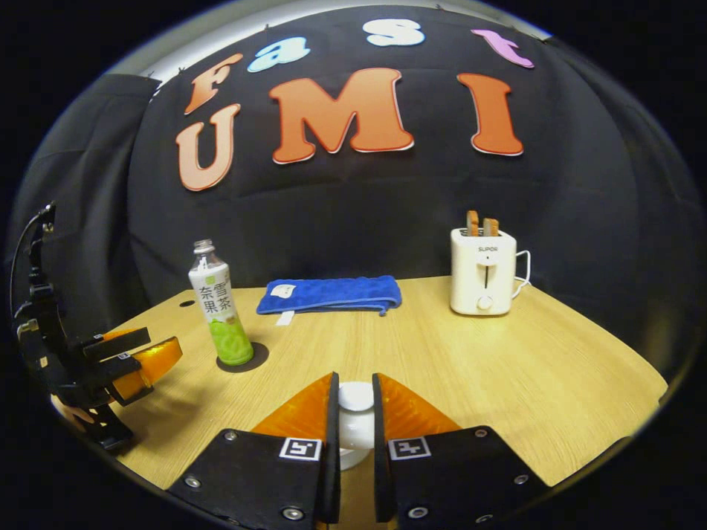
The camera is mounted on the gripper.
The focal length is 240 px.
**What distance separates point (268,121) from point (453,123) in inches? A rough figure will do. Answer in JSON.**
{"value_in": 20}

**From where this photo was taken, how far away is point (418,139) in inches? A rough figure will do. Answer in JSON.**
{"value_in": 21}

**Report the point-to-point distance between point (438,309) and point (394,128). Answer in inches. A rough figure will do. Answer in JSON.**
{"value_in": 20}

